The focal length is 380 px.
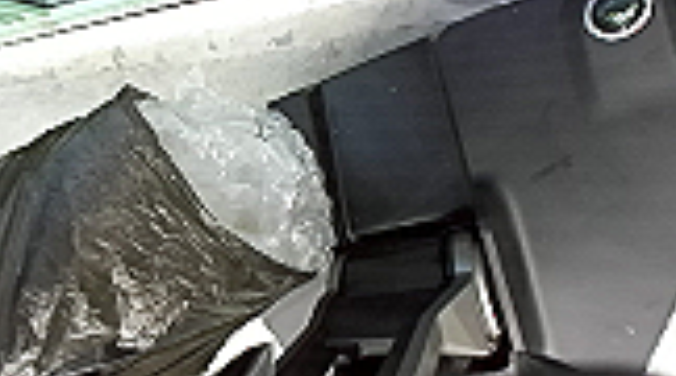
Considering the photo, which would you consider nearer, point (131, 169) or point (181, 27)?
point (131, 169)

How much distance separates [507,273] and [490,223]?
58mm

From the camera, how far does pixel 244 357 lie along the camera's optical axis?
0.107 meters

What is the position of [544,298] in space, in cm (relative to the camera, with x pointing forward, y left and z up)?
(40.5, -22.4, -12.0)

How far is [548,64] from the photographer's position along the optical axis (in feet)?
1.269

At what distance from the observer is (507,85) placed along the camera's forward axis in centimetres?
40.5

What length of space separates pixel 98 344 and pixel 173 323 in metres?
0.050

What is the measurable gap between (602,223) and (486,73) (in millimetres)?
198

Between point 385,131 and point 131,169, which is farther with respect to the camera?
point 385,131

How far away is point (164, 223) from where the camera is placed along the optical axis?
10.96 inches

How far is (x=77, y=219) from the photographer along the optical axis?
27.6 centimetres

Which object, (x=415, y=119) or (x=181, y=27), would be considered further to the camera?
(x=181, y=27)

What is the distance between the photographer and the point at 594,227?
1.265 feet

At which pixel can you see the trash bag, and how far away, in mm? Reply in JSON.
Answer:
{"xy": [85, 231], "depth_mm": 275}

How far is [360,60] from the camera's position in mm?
746

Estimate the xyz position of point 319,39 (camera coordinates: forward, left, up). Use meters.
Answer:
(0.776, 0.039, 0.306)

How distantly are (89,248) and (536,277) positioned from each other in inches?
16.52

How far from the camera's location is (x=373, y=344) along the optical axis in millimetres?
323
